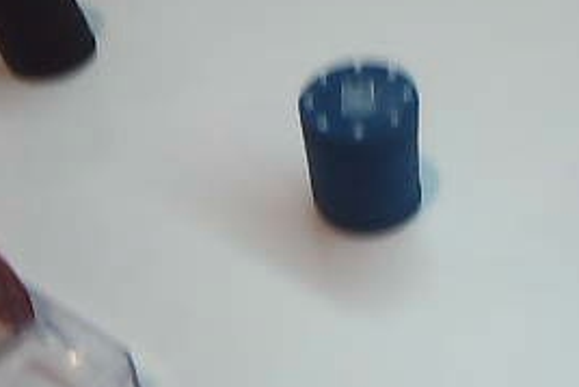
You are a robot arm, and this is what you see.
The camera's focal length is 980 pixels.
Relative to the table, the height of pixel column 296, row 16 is 0.0 centimeters.
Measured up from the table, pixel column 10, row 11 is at 3.7 centimeters.
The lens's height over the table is 26.3 centimeters.
